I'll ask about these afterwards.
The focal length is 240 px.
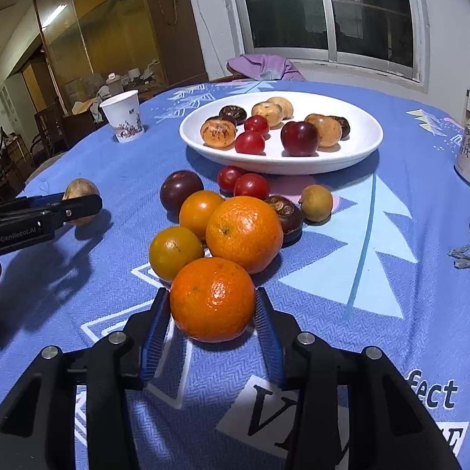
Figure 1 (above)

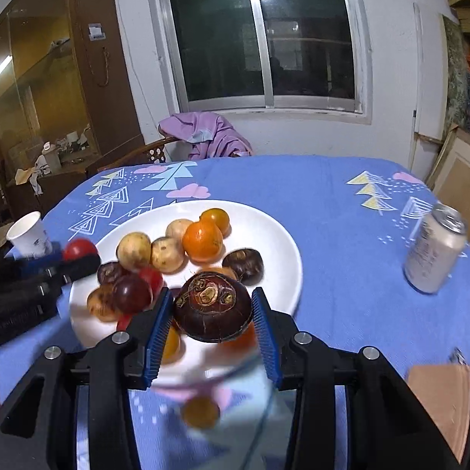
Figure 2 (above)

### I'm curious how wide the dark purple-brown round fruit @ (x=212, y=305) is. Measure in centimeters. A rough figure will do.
about 4 cm

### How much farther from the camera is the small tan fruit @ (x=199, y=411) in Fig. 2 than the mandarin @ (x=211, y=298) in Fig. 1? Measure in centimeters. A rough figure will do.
3 cm

